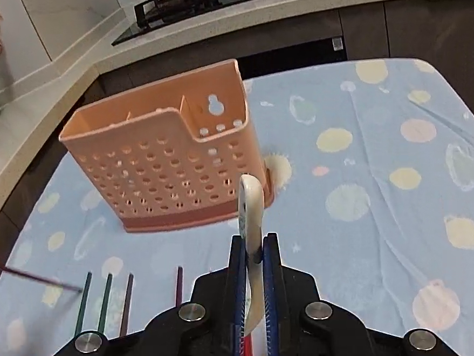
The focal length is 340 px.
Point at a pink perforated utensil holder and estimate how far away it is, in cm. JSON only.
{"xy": [167, 148], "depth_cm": 29.5}
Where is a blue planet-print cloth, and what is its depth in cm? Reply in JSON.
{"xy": [413, 223], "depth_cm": 28.6}
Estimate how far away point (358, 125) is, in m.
0.412
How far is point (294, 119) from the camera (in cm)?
45.9
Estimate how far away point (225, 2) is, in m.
0.872
